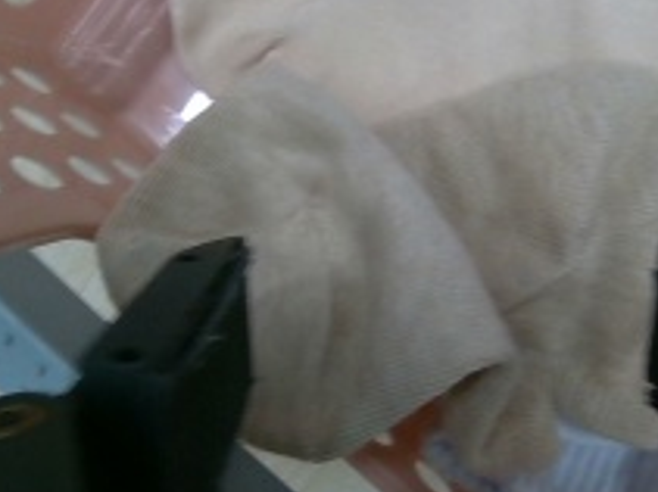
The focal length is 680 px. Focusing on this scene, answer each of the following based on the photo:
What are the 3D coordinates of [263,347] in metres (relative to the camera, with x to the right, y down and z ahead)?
(-0.011, 0.017, 0.117)

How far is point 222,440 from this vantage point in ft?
0.266

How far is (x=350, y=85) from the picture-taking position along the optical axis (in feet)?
0.518

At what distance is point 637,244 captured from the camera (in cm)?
12.4

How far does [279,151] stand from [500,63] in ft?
0.169

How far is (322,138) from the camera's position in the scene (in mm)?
128

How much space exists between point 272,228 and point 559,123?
0.060m

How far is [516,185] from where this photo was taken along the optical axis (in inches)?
5.15

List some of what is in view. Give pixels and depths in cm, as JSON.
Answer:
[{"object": "bunched beige sock", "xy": [360, 269], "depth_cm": 12.2}]

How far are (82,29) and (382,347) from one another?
11.8cm

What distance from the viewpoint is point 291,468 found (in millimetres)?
176

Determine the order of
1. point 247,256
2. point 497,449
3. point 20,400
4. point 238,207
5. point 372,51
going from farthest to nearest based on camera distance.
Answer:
point 372,51
point 238,207
point 497,449
point 247,256
point 20,400

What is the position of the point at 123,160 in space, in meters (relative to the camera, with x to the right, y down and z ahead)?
(-0.045, -0.019, 0.155)

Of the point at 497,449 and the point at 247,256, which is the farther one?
the point at 497,449

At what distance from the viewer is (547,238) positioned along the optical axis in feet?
0.421

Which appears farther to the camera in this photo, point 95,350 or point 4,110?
point 4,110

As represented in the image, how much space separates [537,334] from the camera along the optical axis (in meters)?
0.131

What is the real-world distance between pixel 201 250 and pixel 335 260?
39 millimetres
